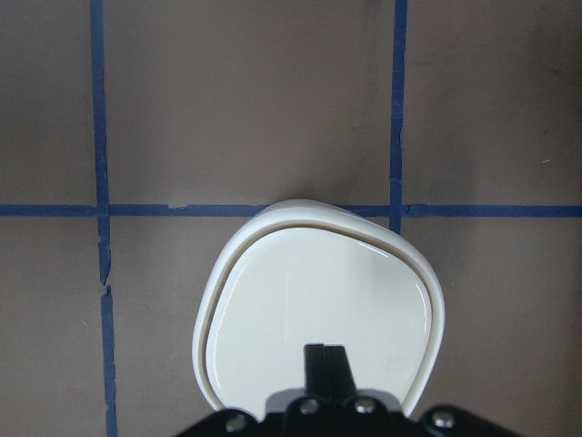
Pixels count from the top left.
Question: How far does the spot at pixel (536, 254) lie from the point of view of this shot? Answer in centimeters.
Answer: ~35.9 cm

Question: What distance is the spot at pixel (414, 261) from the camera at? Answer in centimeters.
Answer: ~22.0 cm

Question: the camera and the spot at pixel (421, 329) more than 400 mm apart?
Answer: No

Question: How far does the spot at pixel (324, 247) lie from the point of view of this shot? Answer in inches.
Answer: ~8.4 in

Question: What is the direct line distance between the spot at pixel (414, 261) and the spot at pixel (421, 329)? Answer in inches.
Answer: ~1.4 in

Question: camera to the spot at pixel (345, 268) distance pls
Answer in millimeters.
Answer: ~216 mm

